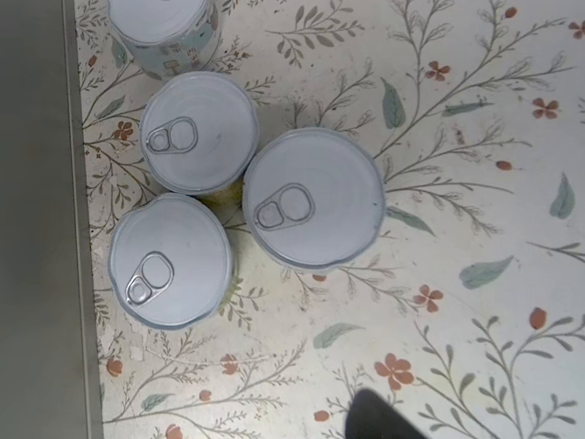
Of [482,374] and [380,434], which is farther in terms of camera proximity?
[482,374]

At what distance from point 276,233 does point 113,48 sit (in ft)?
0.69

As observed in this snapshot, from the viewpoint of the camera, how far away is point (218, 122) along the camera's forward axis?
264 millimetres

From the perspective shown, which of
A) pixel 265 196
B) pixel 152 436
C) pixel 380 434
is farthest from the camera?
pixel 152 436

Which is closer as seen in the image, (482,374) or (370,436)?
(370,436)

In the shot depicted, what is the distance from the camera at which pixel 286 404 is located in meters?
0.30

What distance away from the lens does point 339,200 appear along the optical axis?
26.1 centimetres

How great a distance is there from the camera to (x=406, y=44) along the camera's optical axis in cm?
33.9

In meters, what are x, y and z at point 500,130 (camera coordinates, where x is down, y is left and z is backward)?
(-0.056, -0.124, -0.332)

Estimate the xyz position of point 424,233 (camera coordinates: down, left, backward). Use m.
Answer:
(0.006, -0.076, -0.322)

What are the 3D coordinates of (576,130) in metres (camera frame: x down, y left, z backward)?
(-0.054, -0.162, -0.334)

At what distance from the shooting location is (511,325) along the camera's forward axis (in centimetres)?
31.7

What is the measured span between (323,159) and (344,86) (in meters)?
0.09

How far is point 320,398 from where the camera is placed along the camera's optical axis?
0.30 metres

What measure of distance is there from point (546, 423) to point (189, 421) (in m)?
0.20

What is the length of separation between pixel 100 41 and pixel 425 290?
0.970ft

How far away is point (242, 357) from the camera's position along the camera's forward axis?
12.03 inches

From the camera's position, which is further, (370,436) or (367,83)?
(367,83)

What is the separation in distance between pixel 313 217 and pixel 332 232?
12 mm

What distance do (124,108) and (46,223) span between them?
0.12 m

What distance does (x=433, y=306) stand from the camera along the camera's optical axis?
12.44 inches

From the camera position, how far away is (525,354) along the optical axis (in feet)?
1.03

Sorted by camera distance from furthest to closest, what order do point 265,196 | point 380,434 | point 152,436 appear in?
point 152,436
point 265,196
point 380,434
